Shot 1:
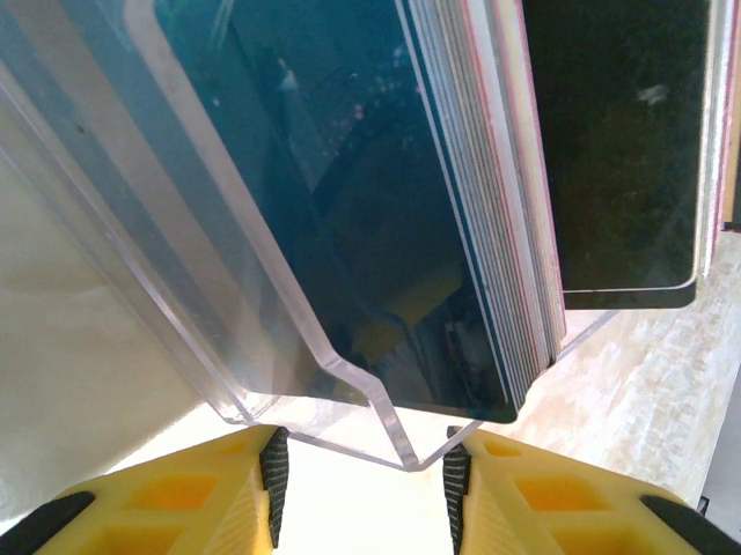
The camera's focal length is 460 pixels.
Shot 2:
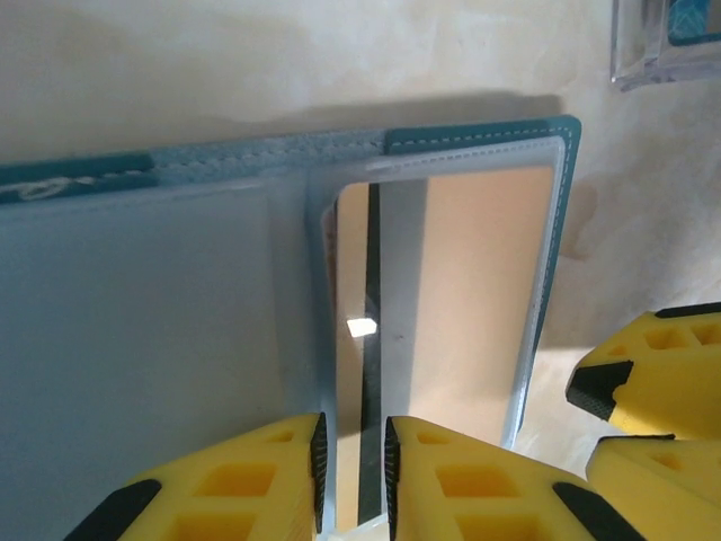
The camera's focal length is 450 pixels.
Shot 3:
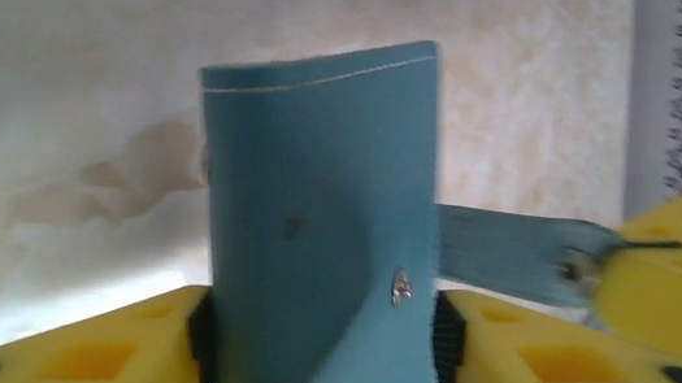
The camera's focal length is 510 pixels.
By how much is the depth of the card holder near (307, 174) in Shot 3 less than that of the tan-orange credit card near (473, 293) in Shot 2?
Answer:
25 mm
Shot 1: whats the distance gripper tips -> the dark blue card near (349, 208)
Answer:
59 mm
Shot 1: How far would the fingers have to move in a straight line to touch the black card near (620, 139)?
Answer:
71 mm
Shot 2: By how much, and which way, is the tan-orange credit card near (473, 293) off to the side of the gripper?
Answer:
right 29 mm
